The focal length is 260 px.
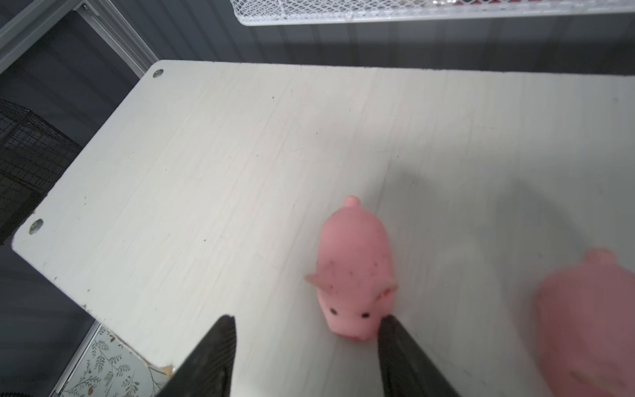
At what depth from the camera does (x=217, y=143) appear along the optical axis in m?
0.18

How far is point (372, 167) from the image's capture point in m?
0.14

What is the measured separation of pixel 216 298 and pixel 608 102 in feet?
0.69

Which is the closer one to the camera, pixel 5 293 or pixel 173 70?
pixel 173 70

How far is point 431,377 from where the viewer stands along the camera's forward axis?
0.225ft

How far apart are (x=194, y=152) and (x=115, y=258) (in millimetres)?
79

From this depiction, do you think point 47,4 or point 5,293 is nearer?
point 47,4

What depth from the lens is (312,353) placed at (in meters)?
0.11

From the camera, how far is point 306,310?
4.73 inches

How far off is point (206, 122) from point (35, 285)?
585 millimetres

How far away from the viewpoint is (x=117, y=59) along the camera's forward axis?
1.698ft

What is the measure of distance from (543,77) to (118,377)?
71.5cm

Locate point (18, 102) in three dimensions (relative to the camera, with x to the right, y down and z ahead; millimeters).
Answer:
(-498, -149, 403)

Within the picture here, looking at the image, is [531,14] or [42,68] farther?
[42,68]

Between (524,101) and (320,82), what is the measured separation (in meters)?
0.12

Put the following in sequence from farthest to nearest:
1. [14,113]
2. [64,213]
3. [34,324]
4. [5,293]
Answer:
[34,324], [5,293], [14,113], [64,213]

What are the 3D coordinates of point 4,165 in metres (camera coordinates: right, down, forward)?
(-0.460, -0.046, 0.360)

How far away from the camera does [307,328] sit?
0.12 m

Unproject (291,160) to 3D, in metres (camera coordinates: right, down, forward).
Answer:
(-0.016, -0.022, 0.158)

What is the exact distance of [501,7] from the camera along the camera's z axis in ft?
0.52

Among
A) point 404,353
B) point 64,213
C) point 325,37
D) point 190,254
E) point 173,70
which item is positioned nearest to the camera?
point 404,353

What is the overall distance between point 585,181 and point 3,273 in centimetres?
75.7

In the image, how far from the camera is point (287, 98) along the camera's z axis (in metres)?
0.18
